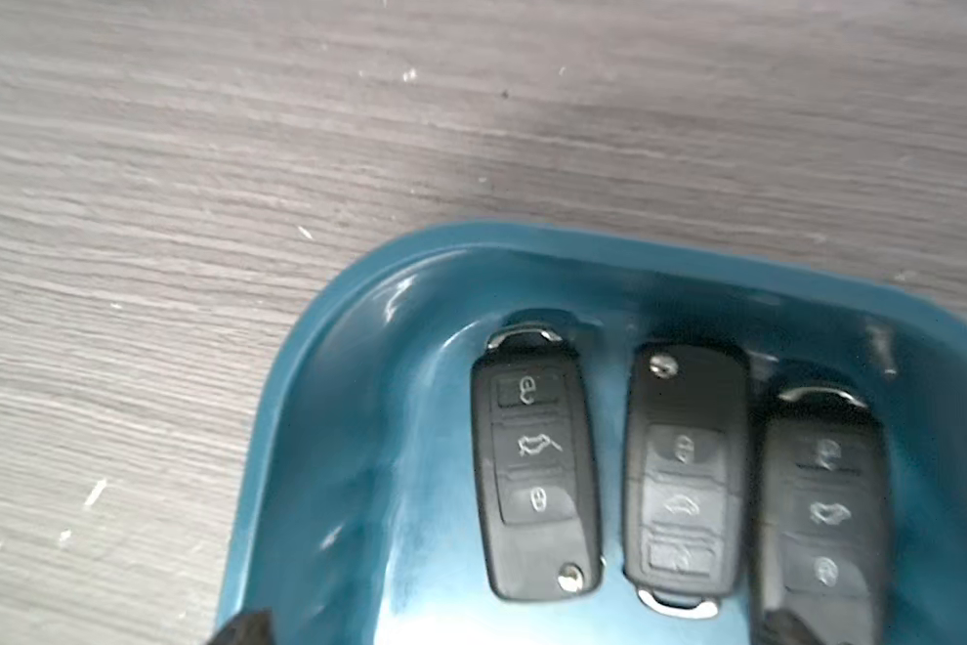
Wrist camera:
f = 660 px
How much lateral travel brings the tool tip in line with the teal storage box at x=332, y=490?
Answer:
Left: 2.1 in.
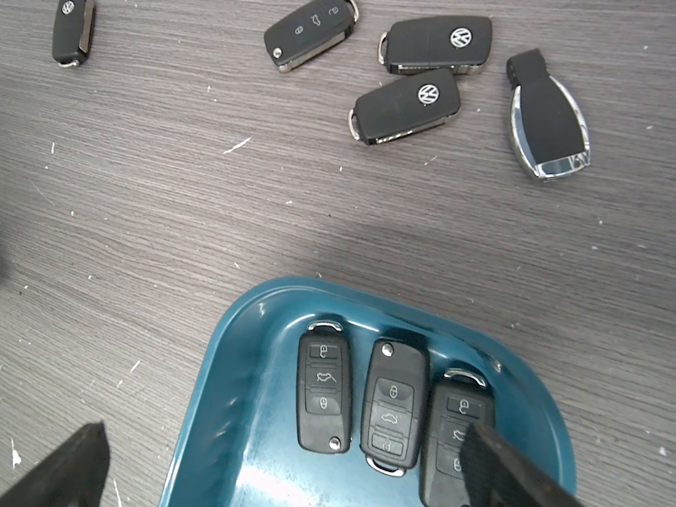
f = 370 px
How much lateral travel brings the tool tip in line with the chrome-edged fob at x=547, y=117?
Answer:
Right: 5.6 in.
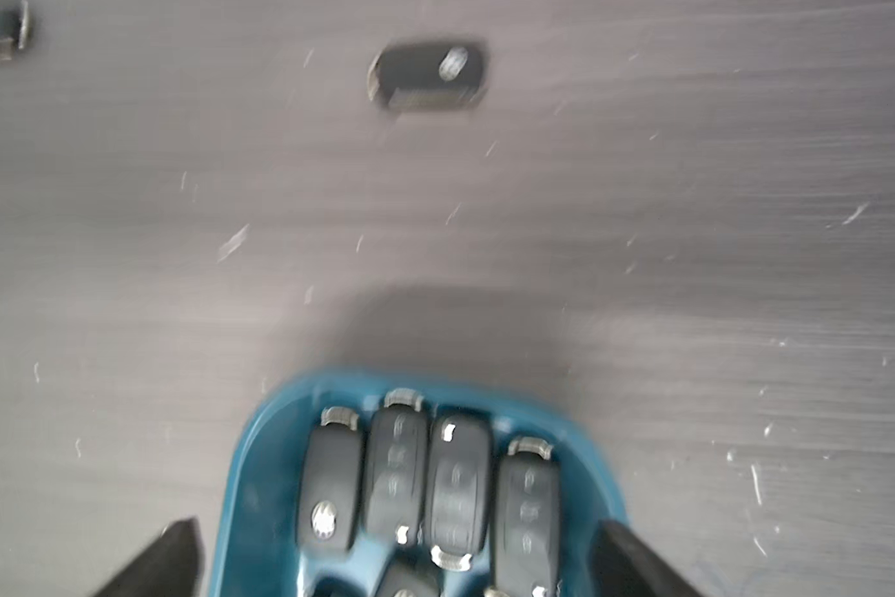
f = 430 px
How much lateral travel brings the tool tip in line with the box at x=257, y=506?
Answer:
Left: 2.8 in.
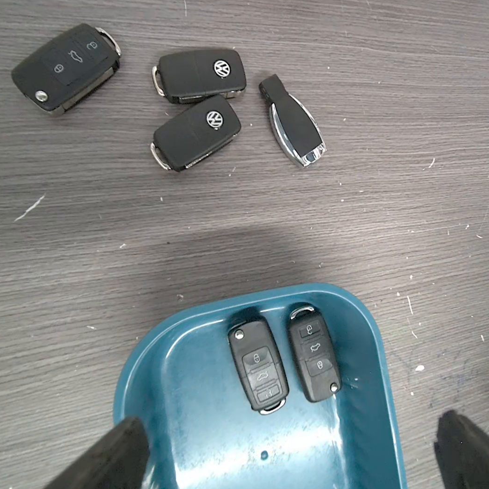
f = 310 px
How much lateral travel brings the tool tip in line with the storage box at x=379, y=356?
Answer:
Right: 2.4 in.
